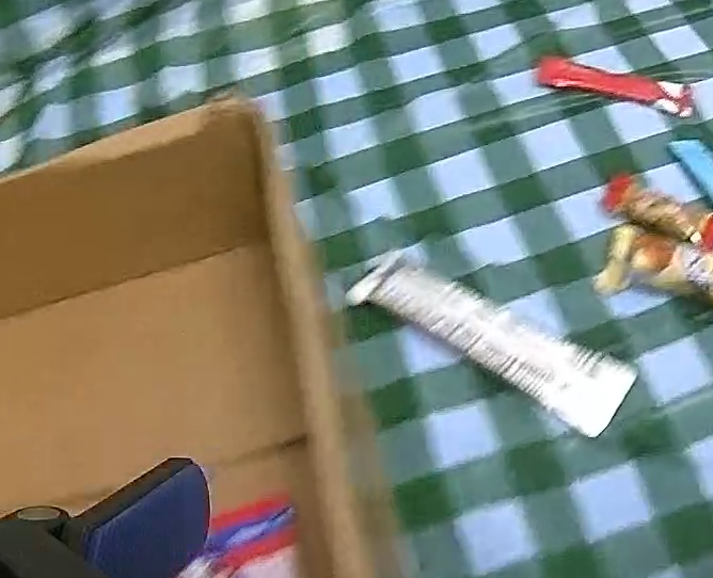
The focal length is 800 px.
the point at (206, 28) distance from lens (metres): 0.616
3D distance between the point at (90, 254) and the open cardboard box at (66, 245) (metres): 0.016
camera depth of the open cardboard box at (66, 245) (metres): 0.438
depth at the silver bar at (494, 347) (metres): 0.414
